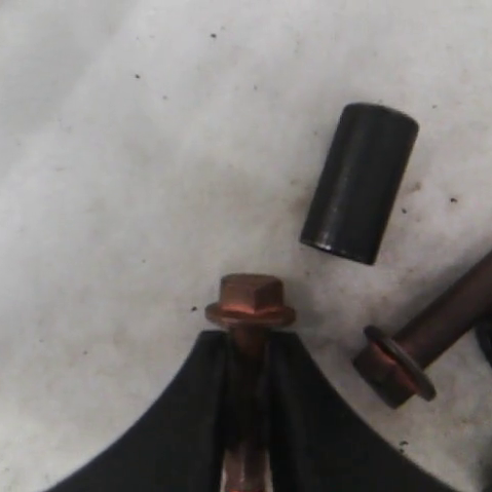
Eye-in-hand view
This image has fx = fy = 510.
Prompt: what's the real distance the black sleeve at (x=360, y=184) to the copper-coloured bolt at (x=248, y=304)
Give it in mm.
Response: 40 mm

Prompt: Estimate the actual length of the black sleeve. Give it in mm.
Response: 38 mm

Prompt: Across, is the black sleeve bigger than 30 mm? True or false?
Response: False

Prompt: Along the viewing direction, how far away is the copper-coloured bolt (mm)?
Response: 116 mm

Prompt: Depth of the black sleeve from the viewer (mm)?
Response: 124 mm

